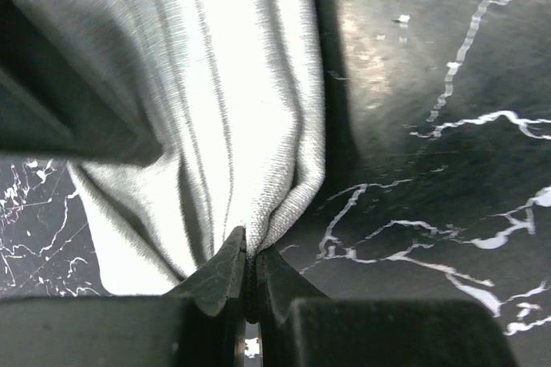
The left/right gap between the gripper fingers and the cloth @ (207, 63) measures 1.8 cm left.
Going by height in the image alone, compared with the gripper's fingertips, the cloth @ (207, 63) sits higher.
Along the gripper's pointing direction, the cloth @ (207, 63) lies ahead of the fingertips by 5.1 cm.
